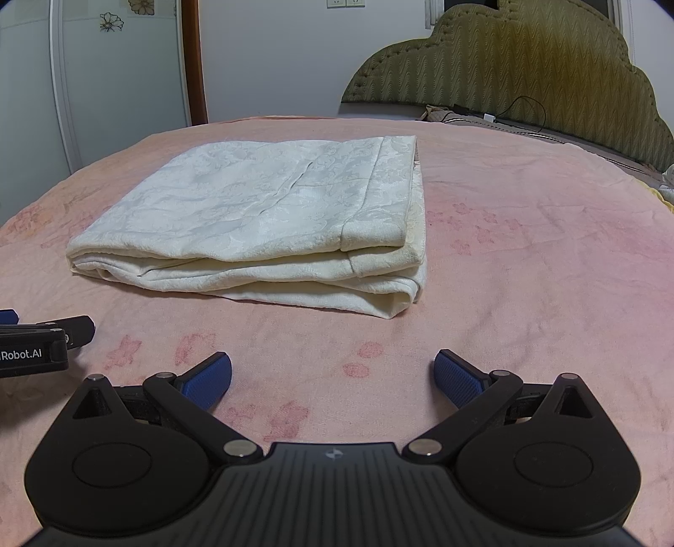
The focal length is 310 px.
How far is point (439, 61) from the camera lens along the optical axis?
3.672 feet

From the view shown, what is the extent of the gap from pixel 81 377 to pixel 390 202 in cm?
23.6

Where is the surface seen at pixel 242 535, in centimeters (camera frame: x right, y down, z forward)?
(-1.4, 3.8, 3.5)

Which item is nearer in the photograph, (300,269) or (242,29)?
(300,269)

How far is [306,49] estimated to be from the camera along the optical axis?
120.7cm

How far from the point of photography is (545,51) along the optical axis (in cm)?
93.5

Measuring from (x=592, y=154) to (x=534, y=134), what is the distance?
1.932 ft

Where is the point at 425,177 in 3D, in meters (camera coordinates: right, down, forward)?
(0.108, -0.127, 0.352)

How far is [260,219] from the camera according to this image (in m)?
0.21

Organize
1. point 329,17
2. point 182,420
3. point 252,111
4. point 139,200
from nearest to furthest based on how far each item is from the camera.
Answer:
point 182,420, point 139,200, point 329,17, point 252,111

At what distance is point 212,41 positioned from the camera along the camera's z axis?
1194 mm

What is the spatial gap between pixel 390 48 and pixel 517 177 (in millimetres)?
1192

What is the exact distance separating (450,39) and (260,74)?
94.4 centimetres

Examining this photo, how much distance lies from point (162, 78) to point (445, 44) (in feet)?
4.35

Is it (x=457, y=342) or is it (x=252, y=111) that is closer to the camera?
(x=457, y=342)

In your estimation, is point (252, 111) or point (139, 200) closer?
point (139, 200)

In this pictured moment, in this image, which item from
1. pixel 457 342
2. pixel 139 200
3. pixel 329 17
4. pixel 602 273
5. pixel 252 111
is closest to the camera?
pixel 457 342

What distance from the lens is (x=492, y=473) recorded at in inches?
1.79

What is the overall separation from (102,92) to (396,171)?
4.091 feet

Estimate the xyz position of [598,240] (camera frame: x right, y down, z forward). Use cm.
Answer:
(28.4, -4.7, 25.0)

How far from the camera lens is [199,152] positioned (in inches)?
13.06

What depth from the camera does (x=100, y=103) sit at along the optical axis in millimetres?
794

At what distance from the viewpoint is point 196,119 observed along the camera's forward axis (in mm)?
1436
